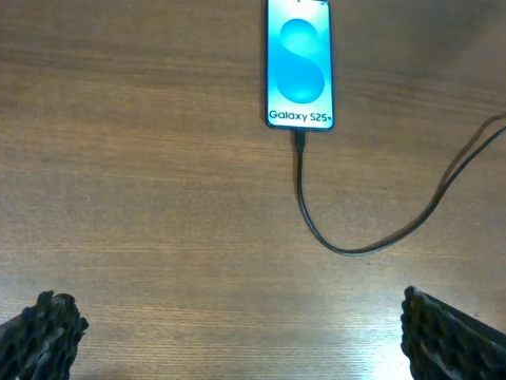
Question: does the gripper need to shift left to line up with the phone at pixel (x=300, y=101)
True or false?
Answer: false

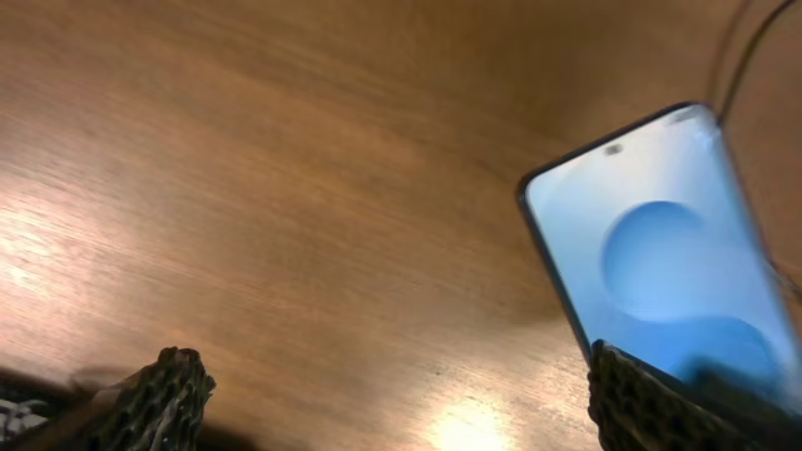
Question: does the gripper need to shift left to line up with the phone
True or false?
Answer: false

